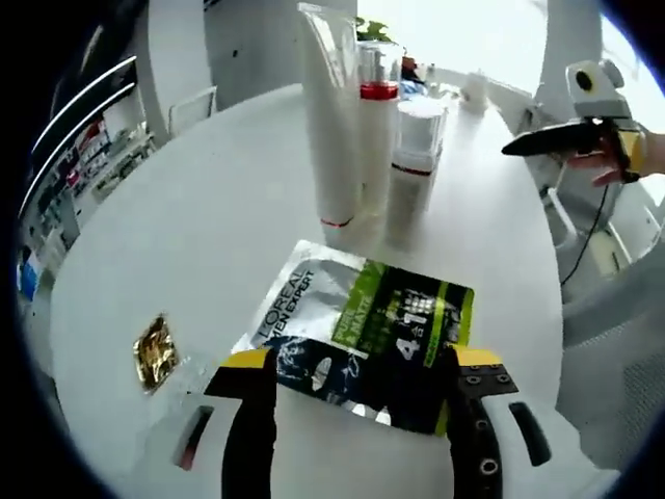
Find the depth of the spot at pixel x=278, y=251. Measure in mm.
The depth is 195 mm.
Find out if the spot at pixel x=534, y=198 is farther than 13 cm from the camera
Yep.
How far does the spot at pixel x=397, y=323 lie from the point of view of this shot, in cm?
Somewhere near 14.7 cm.
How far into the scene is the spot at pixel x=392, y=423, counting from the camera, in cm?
Maybe 10.7 cm.
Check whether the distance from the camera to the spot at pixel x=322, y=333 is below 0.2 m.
Yep.
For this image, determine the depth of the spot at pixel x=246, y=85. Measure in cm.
192.6 cm, roughly.
